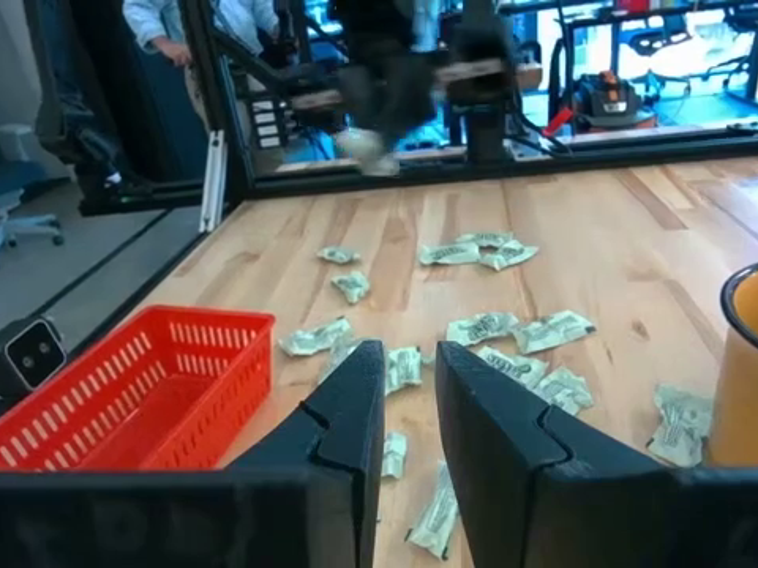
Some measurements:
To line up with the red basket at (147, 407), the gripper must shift left.
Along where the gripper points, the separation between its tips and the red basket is 21.0 centimeters.
